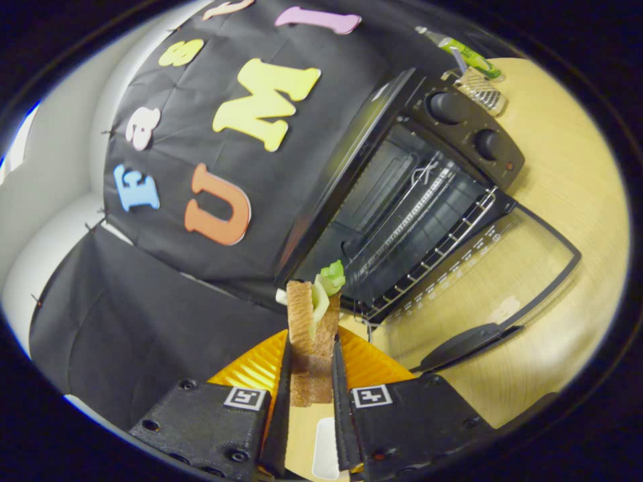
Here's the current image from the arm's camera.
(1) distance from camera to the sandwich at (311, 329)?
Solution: 4.9 in
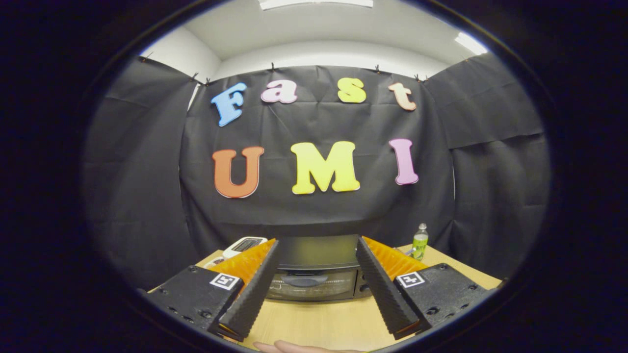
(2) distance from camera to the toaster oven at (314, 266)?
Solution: 12.8 in
